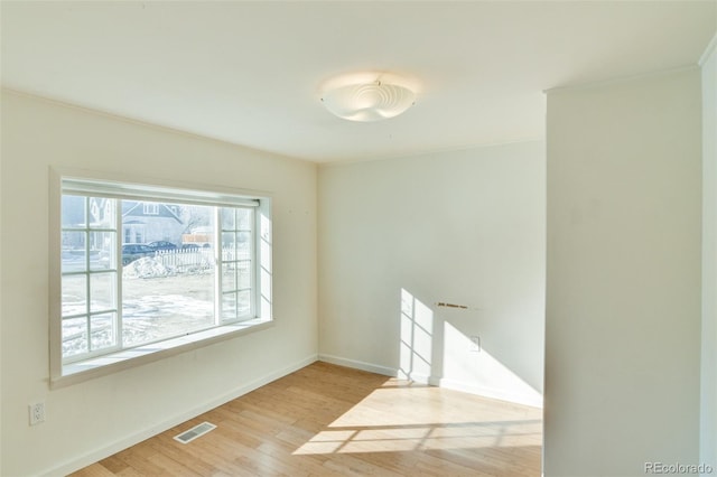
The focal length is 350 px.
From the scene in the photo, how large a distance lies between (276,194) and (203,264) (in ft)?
3.32

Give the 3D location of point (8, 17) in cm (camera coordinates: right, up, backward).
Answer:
(-129, 81, -130)

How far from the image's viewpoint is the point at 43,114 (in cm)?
213

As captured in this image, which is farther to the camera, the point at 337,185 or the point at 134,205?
the point at 337,185

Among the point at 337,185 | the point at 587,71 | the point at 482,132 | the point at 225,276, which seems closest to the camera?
the point at 587,71

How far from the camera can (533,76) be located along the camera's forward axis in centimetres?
186

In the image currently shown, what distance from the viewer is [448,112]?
241cm

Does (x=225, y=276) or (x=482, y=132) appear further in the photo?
(x=225, y=276)

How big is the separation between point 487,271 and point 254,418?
2.42m

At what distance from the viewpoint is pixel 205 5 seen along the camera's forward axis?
125cm

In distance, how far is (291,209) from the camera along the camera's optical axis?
3.95 meters

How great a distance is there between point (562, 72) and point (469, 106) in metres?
0.60

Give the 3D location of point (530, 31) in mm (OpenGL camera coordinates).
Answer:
(697, 838, -1434)

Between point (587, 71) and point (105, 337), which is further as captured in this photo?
point (105, 337)

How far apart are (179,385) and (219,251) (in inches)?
47.1

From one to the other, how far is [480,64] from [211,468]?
113 inches

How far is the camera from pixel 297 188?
4020 mm

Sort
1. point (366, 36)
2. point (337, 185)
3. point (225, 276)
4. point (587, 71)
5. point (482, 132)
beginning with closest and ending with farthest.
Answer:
point (366, 36), point (587, 71), point (482, 132), point (225, 276), point (337, 185)

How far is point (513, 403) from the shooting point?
3.18 metres

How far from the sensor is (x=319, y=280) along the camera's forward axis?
4.35m

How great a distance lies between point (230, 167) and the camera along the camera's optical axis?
10.7 ft

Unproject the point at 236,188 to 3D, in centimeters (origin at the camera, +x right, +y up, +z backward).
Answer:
(-113, 46, -329)

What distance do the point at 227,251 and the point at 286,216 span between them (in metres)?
0.72
